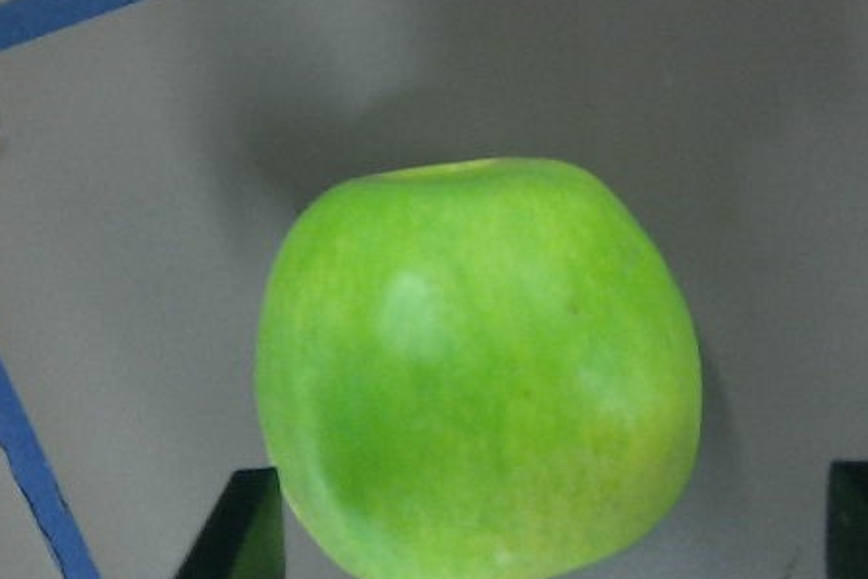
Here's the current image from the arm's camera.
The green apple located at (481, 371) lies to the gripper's left.
